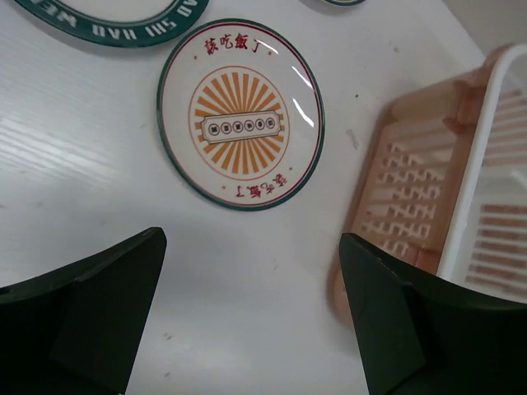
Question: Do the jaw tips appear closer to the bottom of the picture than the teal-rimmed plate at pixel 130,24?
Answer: Yes.

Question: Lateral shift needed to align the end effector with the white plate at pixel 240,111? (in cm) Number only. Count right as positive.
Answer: -2.1

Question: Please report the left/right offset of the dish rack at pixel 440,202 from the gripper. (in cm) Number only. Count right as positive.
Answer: 18.0

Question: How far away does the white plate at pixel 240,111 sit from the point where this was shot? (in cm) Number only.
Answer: 35.6

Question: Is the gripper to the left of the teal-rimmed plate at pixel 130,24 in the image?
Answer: No.

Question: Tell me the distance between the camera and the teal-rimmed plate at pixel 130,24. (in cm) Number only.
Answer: 28.6

